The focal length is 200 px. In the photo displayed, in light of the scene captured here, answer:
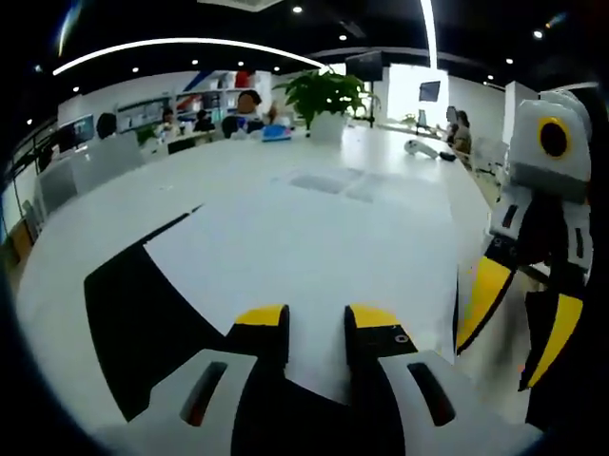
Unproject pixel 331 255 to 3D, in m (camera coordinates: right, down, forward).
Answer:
(0.016, 0.028, 0.171)

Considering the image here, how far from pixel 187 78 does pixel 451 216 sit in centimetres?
587.9

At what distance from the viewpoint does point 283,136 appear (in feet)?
2.643

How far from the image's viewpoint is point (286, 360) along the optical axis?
0.090 m

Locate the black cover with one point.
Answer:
(138, 313)

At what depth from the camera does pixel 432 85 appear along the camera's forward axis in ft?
6.582

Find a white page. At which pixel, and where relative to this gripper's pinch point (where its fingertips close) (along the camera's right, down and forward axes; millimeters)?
(314, 256), offset (3, -21, 45)

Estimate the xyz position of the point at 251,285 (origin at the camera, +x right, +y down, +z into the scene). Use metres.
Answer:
(-0.046, 0.047, 0.140)

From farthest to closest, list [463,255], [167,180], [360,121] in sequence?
[360,121] → [167,180] → [463,255]

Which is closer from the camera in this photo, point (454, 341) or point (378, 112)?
point (454, 341)

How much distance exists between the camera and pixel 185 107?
137.96 inches

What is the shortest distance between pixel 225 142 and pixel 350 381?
1059 mm

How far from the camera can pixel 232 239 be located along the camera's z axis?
0.618 ft

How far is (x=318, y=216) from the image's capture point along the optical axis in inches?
8.98

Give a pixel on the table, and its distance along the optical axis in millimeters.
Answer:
(239, 181), 339 millimeters

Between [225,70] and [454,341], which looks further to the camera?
[225,70]

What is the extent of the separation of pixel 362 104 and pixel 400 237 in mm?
698

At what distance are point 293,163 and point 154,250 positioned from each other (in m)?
0.340

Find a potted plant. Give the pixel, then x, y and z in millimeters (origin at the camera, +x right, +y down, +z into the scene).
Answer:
[323,100], at (35, -448, 640)

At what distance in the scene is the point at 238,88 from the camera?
4.372 m

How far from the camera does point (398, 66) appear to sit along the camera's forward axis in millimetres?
3725
